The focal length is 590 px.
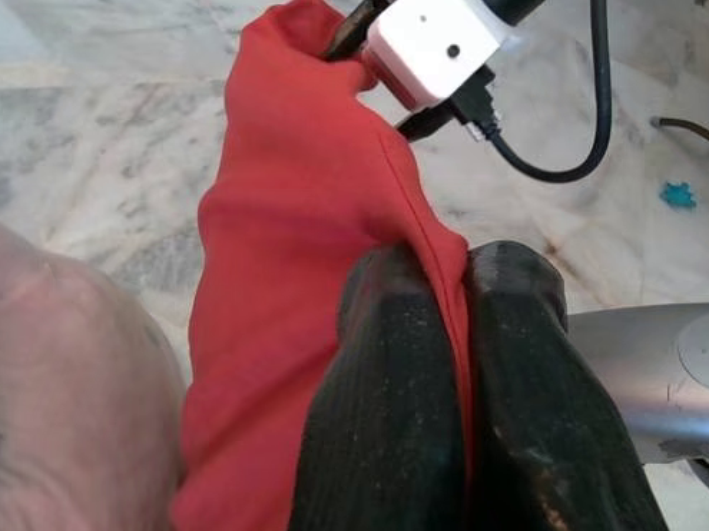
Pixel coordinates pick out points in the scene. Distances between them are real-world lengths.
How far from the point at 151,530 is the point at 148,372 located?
158mm

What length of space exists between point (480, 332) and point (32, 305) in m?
0.59

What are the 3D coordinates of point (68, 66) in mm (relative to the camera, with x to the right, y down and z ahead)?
(-493, -344, 1007)

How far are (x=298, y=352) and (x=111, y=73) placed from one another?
1059 millimetres

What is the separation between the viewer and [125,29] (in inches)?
42.51

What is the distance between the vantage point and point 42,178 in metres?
0.91

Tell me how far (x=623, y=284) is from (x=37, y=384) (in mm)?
1062

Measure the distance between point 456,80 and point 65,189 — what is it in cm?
83.7

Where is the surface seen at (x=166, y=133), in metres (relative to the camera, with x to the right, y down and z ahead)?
(-0.324, -0.228, 1.007)

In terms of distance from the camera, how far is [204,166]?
1.00m

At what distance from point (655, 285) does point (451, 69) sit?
1152 millimetres

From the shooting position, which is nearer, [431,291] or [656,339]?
[431,291]

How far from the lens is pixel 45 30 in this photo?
3.360 ft

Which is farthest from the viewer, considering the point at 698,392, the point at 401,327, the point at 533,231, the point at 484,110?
the point at 533,231

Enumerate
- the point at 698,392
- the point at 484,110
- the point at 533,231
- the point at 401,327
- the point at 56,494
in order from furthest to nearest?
the point at 533,231 → the point at 56,494 → the point at 698,392 → the point at 484,110 → the point at 401,327

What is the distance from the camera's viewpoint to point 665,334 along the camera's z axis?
0.32 metres

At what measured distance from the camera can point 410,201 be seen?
85mm

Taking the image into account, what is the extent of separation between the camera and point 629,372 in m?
0.31

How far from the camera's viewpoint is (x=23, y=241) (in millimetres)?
619

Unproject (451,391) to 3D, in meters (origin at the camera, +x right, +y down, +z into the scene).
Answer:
(0.010, 0.013, 0.061)

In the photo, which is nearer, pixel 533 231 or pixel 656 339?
pixel 656 339

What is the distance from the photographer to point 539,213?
1192 millimetres

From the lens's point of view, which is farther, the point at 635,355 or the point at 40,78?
the point at 40,78
